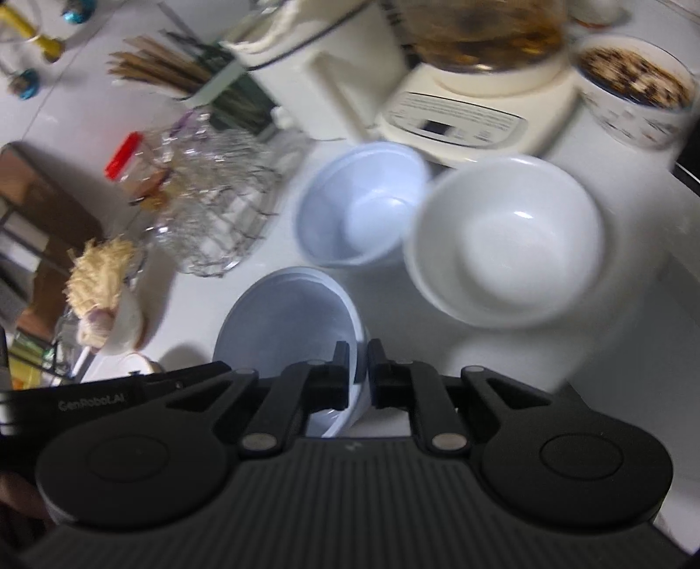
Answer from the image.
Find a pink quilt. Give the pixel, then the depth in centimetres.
I'd need a view that shows the pink quilt, and this one doesn't.
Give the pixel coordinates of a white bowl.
(508, 240)
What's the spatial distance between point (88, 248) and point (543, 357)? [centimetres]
~58.7 centimeters
